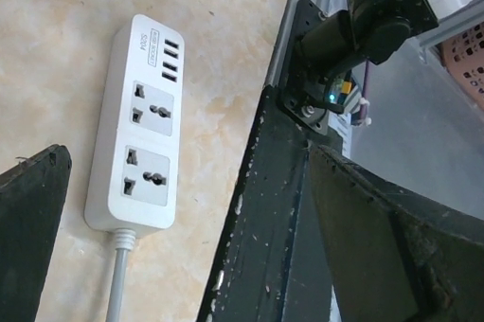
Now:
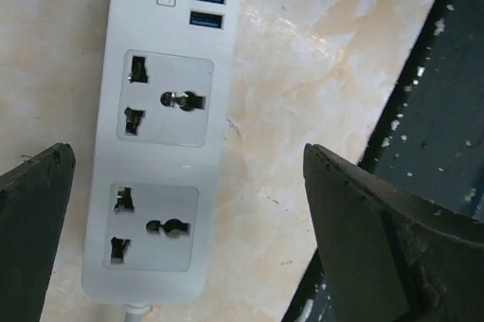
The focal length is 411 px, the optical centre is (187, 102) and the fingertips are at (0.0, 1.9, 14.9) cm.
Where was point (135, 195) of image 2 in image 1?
[138, 155]
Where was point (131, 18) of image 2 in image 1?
[135, 66]
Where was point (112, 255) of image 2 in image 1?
[124, 189]
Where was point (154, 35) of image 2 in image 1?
[146, 77]
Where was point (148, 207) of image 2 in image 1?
[144, 164]
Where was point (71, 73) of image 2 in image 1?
[82, 100]
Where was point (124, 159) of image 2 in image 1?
[132, 134]
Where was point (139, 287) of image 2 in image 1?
[139, 211]
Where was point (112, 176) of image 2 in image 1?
[126, 141]
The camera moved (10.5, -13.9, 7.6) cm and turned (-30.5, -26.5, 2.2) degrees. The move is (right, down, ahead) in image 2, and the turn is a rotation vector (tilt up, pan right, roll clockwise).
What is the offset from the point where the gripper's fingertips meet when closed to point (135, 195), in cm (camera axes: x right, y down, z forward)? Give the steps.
Match in image 1: (138, 155)
Lens distortion: small
Corrected for the turn = (138, 155) rotated by (30.5, 26.5, -2.2) degrees = (341, -84)
Disparity in y = -84 - 195 = -279 px
Pixels from centre = -84 - 102 = -186 px
Depth = (focal length × move down - pixels from centre × move ahead) / disparity = (411 × (-13.9) - (-186) × 7.6) / (-279) = (-5712.9 - (-1413.6)) / (-279) = -4299.3 / (-279) = 15.4 cm
Right of the camera = (x - centre x) × depth / focal length = (135 - 187) × 15.4 / 411 = -1.9 cm
Down from the camera = (y - centre y) × depth / focal length = (195 - 102) × 15.4 / 411 = 3.5 cm
From the fingertips = (right, down, depth) - fingertips = (-1.9, 3.5, 15.4) - (0.0, 1.9, 14.9) = (-1.9, 1.6, 0.5) cm
If I closed now, would that point be between the fingertips? maybe
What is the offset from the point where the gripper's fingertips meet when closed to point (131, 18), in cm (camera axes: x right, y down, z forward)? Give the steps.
Match in image 1: (135, 66)
Lens distortion: small
Corrected for the turn = (135, 66) rotated by (30.5, 26.5, -2.2) degrees = (340, -208)
Disparity in y = -208 - 18 = -226 px
Pixels from centre = -208 - 102 = -310 px
Depth = (focal length × move down - pixels from centre × move ahead) / disparity = (411 × (-13.9) - (-310) × 7.6) / (-226) = (-5712.9 - (-2356)) / (-226) = -3356.9 / (-226) = 14.9 cm
Right of the camera = (x - centre x) × depth / focal length = (131 - 187) × 14.9 / 411 = -2.0 cm
Down from the camera = (y - centre y) × depth / focal length = (18 - 102) × 14.9 / 411 = -3.0 cm
From the fingertips = (right, down, depth) - fingertips = (-2.0, -3.0, 14.9) - (0.0, 1.9, 14.9) = (-2.0, -4.9, 0.0) cm
If I closed now, would that point be between the fingertips? no
